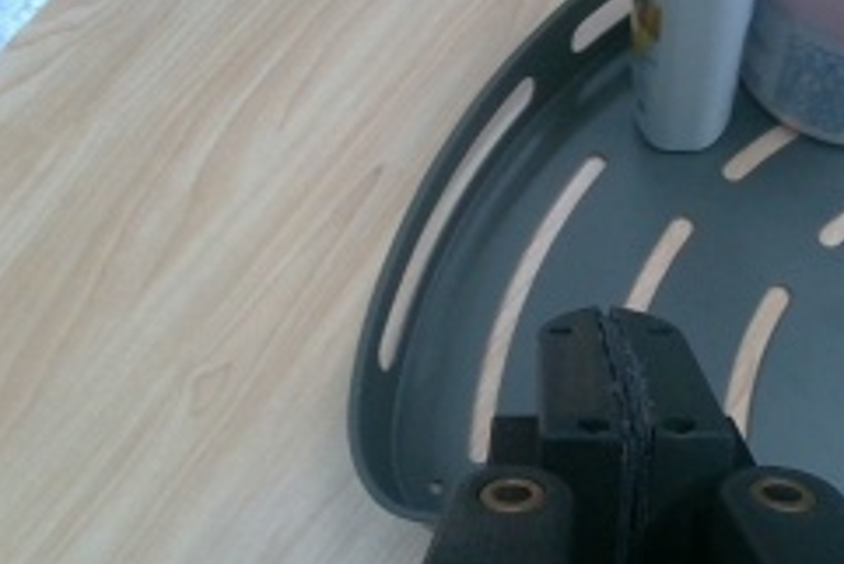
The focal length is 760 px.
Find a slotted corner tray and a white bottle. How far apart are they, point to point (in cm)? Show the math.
Slotted corner tray: at (565, 218), depth ≈ 27.0 cm
White bottle: at (705, 40), depth ≈ 21.8 cm
Gap across the image ≈ 5.7 cm
Depth gap = 27.0 − 21.8 = 5.2 cm
Distance = √(gap across the image² + depth gap²) = √(5.7² + 5.2²) = 7.7 cm
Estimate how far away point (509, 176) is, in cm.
27.6
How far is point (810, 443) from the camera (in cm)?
23.4
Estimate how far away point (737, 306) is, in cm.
25.1
